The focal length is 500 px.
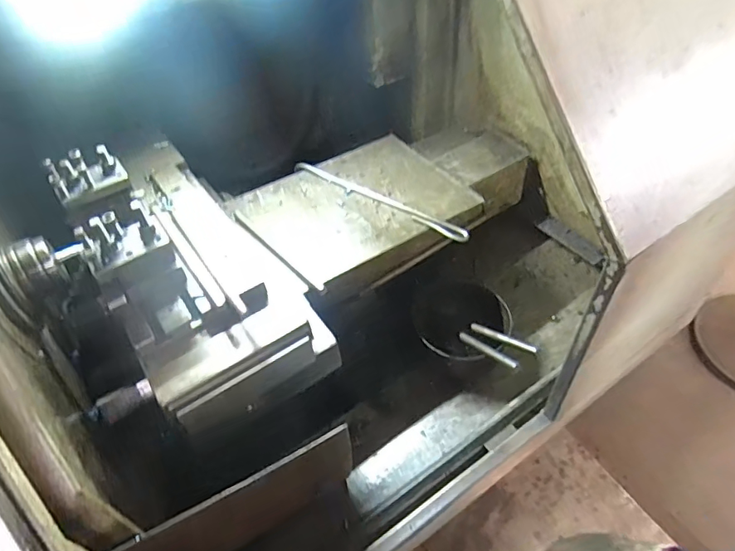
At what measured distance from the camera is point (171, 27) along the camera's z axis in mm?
1098

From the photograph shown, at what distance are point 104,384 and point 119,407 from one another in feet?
0.439

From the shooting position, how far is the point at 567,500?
140.7 centimetres

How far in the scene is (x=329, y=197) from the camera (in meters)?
0.950

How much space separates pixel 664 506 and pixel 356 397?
110.5 centimetres

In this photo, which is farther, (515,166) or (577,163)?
(515,166)

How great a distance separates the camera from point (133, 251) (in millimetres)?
629

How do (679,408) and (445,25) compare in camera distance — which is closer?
(445,25)

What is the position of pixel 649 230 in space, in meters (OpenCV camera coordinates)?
(0.279, -0.045, 0.496)

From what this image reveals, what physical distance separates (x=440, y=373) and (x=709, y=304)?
4.782 feet

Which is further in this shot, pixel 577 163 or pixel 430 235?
pixel 430 235

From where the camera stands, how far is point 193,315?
65.8 centimetres

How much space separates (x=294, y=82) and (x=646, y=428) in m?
1.492

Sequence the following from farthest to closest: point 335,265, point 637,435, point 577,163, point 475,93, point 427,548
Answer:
point 637,435, point 427,548, point 475,93, point 335,265, point 577,163

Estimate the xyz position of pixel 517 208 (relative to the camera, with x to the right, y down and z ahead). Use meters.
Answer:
(0.349, -0.156, 1.166)

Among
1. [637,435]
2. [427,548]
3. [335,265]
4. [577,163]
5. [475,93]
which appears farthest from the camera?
[637,435]

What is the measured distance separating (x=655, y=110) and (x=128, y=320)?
25.95 inches

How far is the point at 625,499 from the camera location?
55.47 inches

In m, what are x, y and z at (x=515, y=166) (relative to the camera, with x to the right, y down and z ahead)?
(0.325, -0.239, 1.097)

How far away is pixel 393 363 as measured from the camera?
0.925 metres

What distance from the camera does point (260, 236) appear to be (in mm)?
872

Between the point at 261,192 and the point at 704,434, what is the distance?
1.611m

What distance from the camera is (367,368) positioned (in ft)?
3.001
